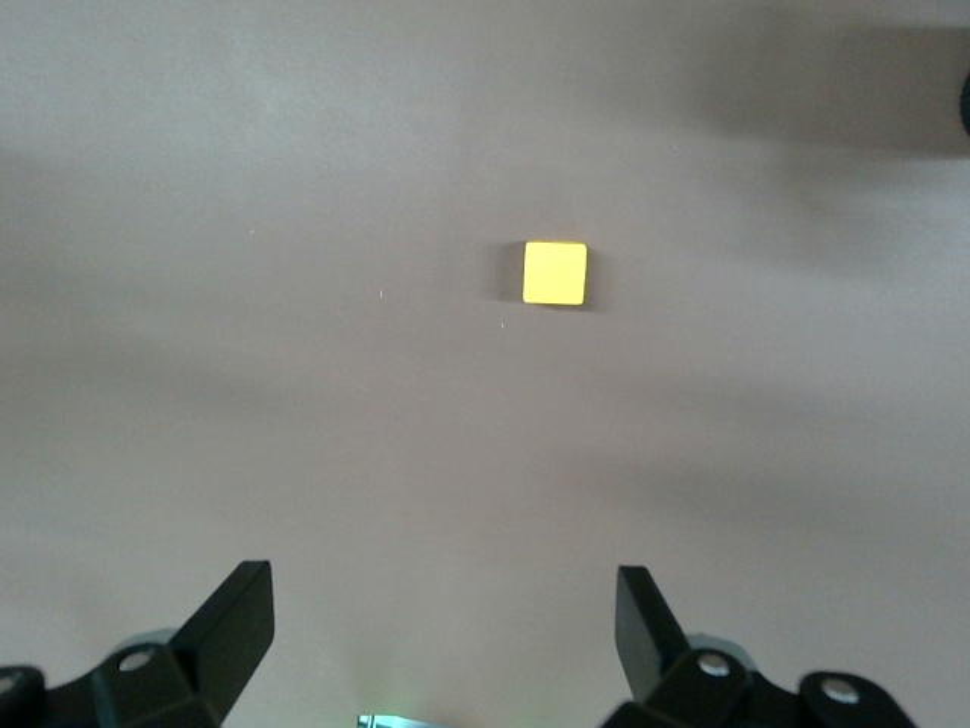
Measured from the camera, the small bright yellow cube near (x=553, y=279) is 0.483 metres away.
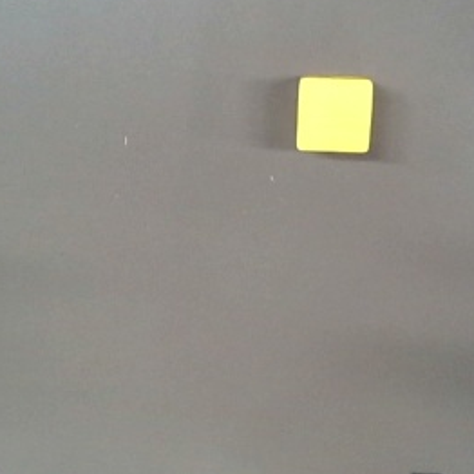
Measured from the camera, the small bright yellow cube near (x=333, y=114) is 0.478 metres away.
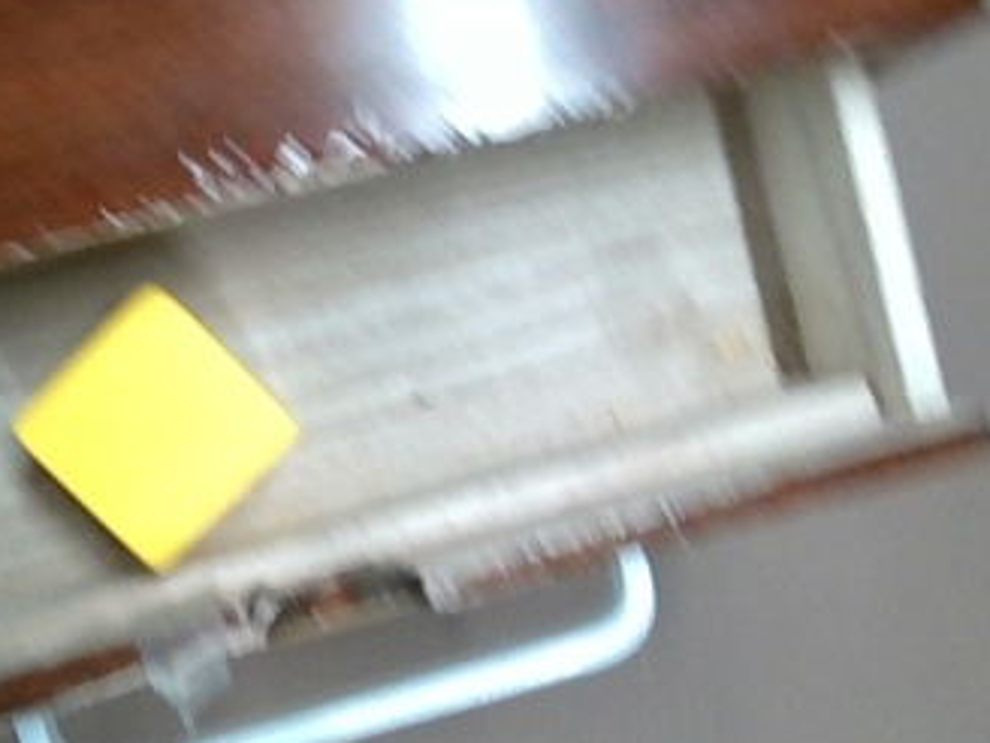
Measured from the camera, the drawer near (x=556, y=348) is 0.333 metres away.
